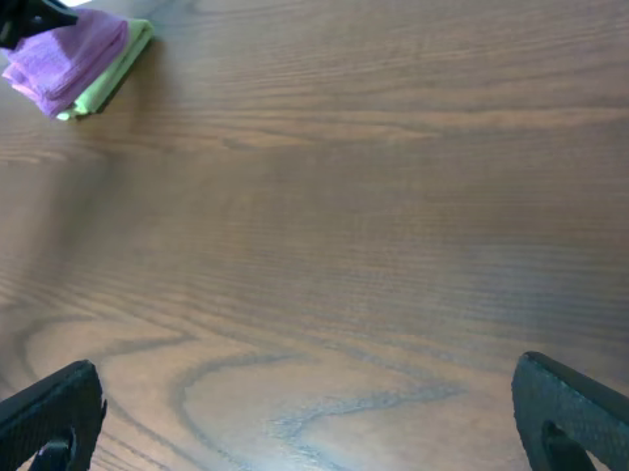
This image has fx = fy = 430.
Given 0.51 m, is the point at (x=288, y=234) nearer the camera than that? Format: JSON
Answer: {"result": true}
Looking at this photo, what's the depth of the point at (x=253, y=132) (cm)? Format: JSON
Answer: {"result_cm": 40.3}
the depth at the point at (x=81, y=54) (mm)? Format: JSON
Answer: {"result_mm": 497}
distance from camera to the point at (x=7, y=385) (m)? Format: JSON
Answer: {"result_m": 0.382}
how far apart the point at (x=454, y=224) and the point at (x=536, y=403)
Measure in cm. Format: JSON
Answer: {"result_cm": 21.3}
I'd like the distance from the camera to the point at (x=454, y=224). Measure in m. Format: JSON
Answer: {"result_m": 0.287}
